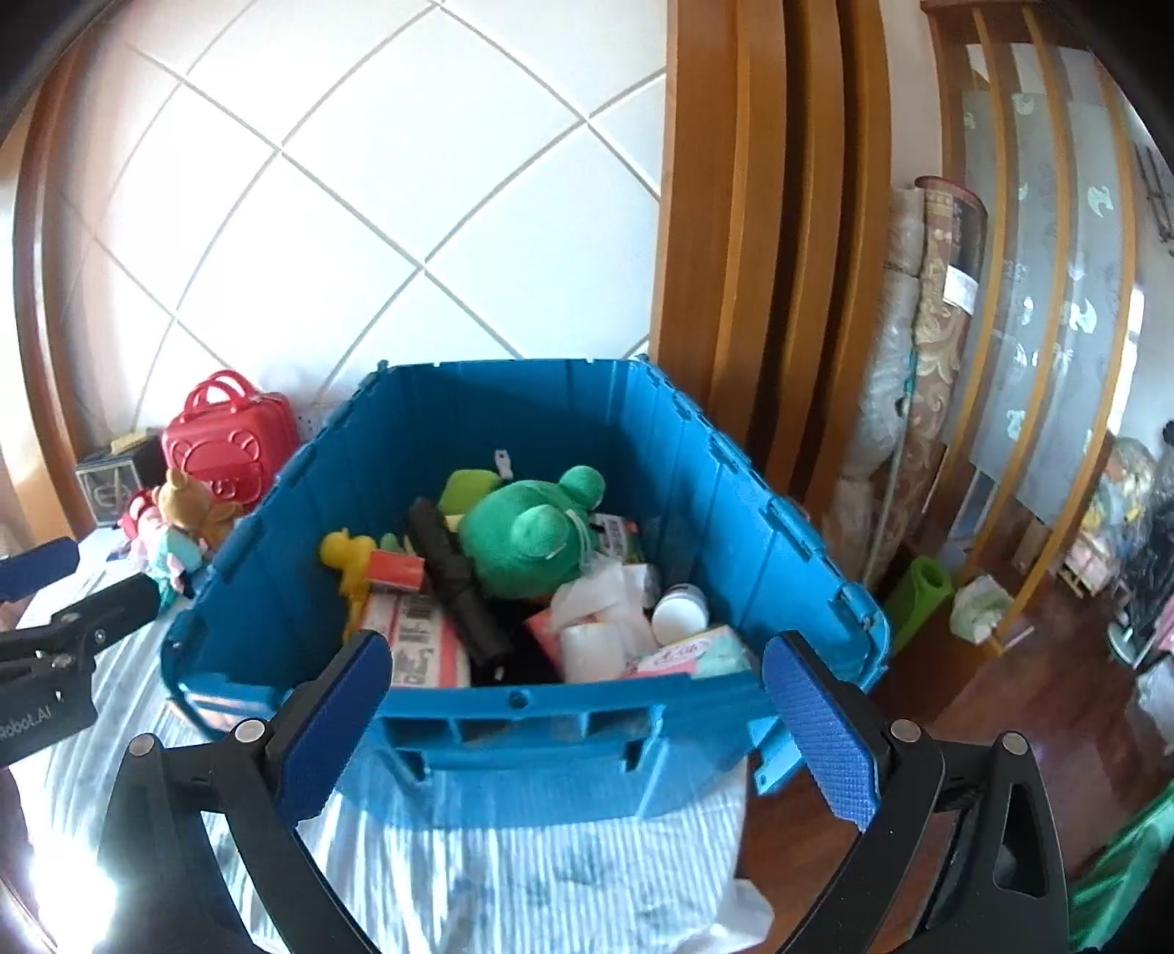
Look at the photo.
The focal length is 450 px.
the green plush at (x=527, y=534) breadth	9.8 centimeters.
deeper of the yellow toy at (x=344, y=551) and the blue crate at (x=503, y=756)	The yellow toy.
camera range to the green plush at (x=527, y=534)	30.9 centimeters.
